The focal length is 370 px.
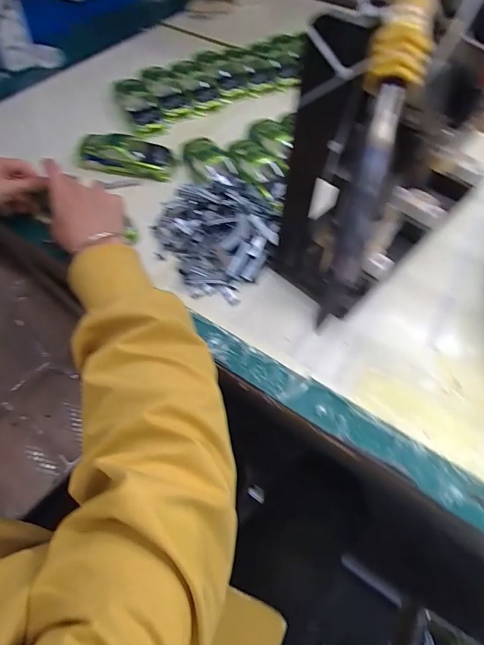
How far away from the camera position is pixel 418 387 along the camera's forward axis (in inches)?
13.60

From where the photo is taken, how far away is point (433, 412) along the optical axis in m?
0.333

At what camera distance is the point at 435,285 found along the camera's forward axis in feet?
1.333

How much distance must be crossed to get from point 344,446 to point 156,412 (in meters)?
0.169

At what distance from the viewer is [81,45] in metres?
0.720

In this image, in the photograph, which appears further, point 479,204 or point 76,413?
point 76,413

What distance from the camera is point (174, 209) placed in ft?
1.468

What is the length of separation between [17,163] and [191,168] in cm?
20.5

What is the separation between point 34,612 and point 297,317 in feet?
0.968

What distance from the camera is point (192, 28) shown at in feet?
2.599

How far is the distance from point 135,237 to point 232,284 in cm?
13.0

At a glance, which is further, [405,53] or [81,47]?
[81,47]

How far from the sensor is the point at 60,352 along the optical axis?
1.965ft

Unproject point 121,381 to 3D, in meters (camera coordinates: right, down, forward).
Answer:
(-0.087, 0.042, 0.266)

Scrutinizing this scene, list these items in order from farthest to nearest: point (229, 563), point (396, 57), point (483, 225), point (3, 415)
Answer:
point (3, 415), point (483, 225), point (229, 563), point (396, 57)

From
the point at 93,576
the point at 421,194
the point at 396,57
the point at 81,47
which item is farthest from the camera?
the point at 81,47

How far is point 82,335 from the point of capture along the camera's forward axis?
11.55 inches

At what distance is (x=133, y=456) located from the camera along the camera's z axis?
0.226m

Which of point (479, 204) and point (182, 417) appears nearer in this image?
point (182, 417)

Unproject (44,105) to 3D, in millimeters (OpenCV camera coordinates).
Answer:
(-311, -341, 583)

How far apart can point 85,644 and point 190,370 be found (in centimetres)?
16.7

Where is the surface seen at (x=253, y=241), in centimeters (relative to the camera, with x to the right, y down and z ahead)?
(1.2, -8.7, 39.8)

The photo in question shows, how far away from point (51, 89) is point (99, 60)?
9.3cm
